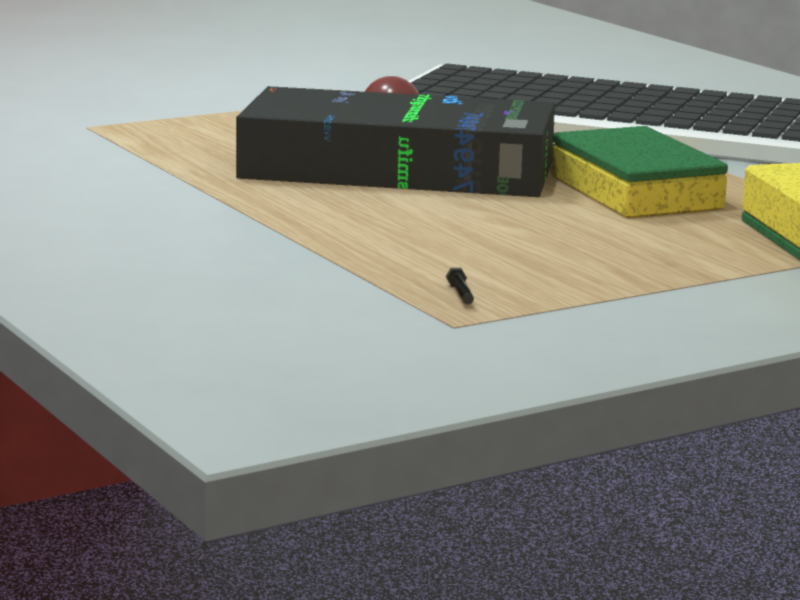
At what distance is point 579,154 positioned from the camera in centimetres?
122.7

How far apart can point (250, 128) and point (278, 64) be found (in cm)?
34.2

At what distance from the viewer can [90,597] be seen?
242.0 cm

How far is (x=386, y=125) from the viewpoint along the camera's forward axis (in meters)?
1.221

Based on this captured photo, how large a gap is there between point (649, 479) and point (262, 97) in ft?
5.278

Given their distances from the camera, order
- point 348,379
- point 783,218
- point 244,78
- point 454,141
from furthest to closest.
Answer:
point 244,78, point 454,141, point 783,218, point 348,379

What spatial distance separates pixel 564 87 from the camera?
143.1cm

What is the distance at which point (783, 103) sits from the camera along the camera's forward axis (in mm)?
1399

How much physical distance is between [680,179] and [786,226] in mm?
85

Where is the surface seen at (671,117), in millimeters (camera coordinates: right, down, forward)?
(178, -120, 1365)

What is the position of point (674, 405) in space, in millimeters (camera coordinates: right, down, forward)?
(124, 48, 938)

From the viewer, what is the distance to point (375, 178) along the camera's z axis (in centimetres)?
123.2

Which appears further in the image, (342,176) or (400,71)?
(400,71)

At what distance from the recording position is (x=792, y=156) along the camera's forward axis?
1.303 m

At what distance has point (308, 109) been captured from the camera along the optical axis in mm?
1254

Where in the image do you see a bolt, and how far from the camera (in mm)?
[460, 284], 1035 mm

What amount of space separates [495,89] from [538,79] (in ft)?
0.156

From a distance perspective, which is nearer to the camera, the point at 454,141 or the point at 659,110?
the point at 454,141

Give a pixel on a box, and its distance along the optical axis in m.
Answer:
(396, 141), 1.223 m
